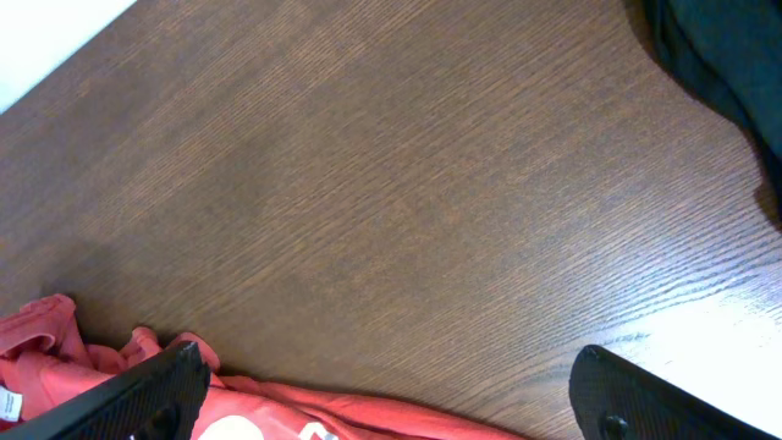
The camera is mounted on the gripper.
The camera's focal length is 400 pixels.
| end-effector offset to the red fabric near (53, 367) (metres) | left 0.243, down 0.145 and forward 0.141 |
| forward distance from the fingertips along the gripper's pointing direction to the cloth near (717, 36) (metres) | 0.196 |
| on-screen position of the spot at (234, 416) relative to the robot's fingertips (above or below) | below |
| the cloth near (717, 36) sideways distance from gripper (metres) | right 0.202 |
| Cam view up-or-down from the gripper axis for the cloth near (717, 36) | up |
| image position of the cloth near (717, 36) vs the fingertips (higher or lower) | higher |
